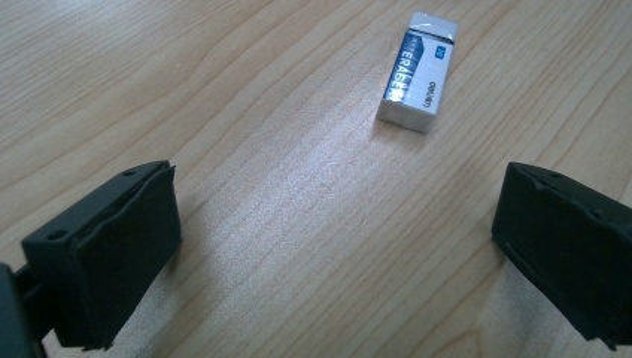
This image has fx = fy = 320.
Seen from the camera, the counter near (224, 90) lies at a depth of 0.116 meters.
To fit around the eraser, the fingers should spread 0.017 meters.
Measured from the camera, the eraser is 0.106 meters away.
